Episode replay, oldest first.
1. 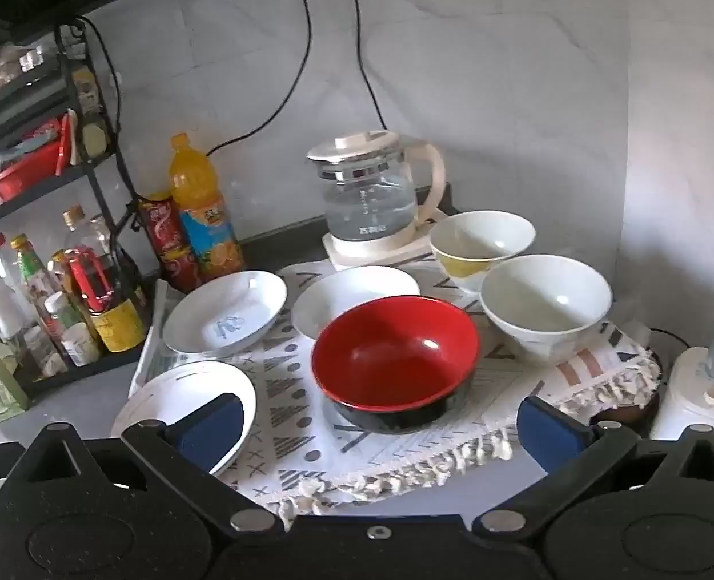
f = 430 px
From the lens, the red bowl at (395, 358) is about 0.466 m away.
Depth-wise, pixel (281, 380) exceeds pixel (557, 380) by 0.100 m.
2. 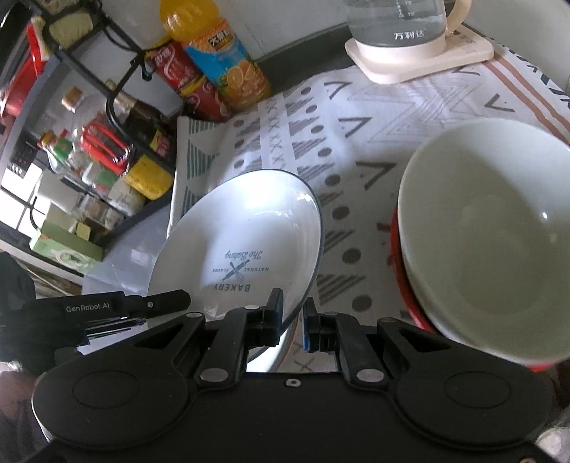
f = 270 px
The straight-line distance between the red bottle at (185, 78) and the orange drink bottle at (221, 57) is 0.082 m.
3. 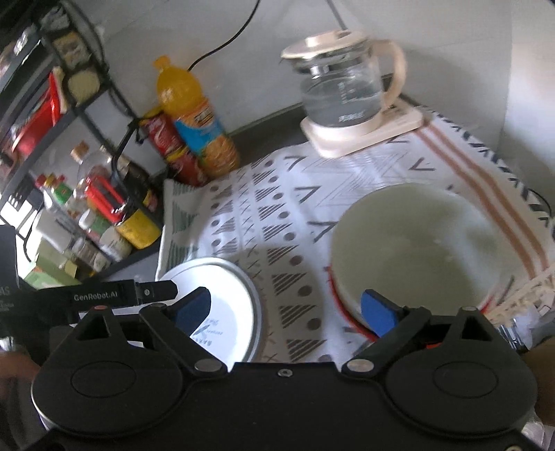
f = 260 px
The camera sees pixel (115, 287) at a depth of 0.158 m.
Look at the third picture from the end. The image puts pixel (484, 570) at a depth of 0.044 m.
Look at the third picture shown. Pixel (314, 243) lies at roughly 0.345 m from the camera.
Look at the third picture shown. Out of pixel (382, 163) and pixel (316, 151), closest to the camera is pixel (382, 163).
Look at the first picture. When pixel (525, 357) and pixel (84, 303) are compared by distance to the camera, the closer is pixel (525, 357).
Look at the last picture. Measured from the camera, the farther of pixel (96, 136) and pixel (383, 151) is pixel (383, 151).
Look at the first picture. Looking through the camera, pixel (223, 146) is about 0.675 m away.
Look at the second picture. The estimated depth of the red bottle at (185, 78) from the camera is 0.353 m.
